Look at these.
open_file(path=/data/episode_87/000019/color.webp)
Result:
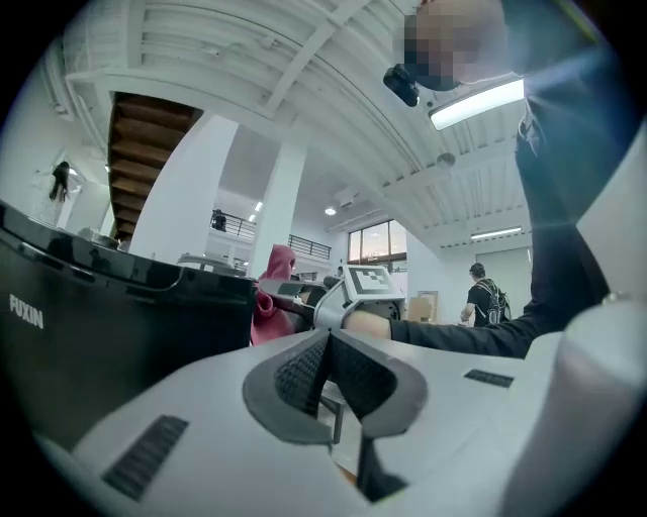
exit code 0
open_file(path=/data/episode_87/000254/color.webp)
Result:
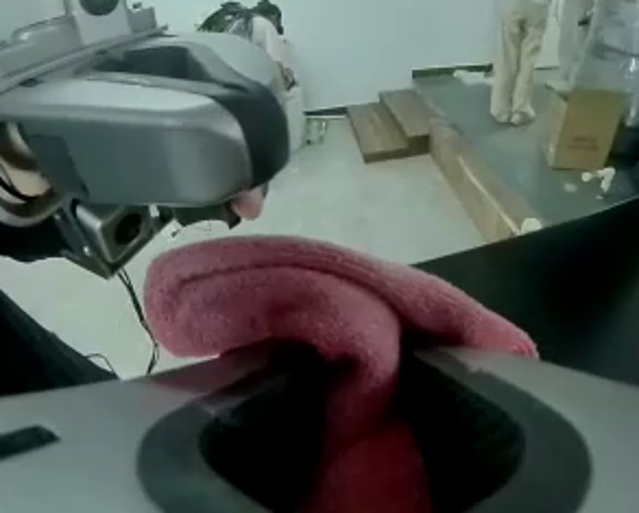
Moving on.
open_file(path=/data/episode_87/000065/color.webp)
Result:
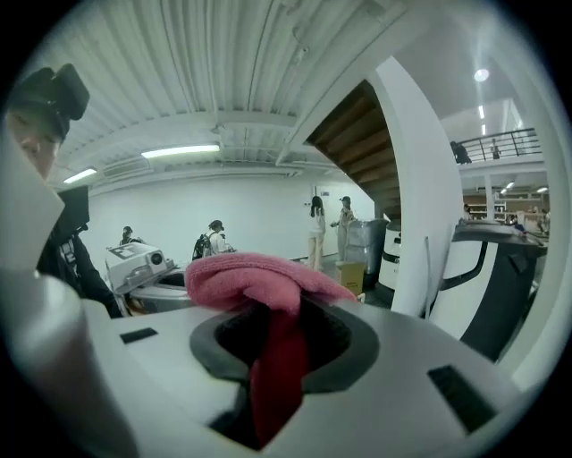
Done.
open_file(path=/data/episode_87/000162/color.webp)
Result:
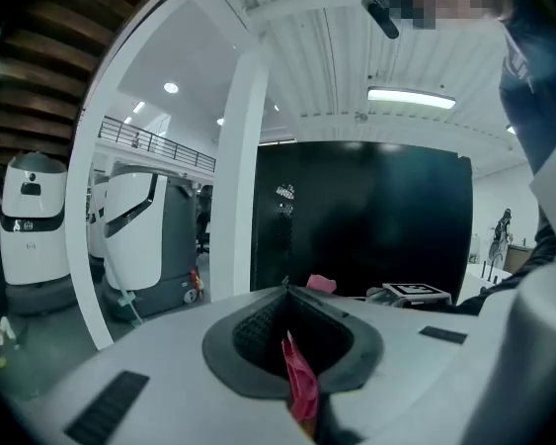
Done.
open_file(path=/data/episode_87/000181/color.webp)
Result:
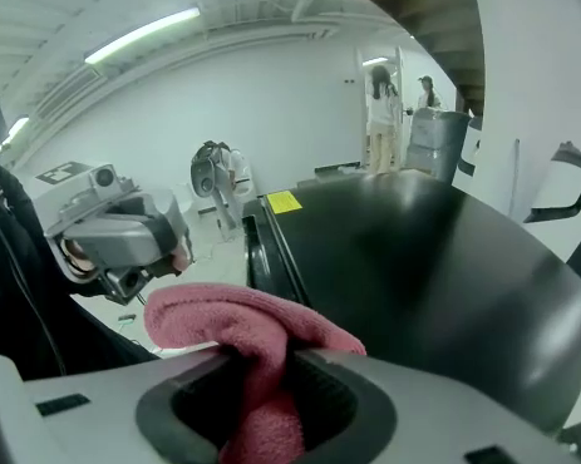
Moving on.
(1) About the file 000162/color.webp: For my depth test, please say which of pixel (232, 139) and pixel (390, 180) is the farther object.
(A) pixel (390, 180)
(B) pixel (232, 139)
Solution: B
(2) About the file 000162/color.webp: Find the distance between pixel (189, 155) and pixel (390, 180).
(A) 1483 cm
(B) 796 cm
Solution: B
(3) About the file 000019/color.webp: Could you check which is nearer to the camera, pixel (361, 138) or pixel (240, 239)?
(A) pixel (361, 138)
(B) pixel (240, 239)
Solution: A
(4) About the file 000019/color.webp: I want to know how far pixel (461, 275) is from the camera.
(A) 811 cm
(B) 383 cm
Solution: B
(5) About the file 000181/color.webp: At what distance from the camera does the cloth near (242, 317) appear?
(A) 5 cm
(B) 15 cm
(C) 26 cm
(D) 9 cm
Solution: D
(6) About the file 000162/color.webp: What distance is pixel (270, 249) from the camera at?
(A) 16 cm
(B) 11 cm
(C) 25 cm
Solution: C
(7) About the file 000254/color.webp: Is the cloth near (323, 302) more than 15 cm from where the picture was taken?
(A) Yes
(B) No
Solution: B
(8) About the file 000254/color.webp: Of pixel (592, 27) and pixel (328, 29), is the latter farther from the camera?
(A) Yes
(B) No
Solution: A
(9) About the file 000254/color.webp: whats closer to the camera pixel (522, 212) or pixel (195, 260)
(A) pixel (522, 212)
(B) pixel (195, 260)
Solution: B
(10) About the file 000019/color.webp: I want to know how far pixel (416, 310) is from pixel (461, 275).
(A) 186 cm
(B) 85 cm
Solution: A
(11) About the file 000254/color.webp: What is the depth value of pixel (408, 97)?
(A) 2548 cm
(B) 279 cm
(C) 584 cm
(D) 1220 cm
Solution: B
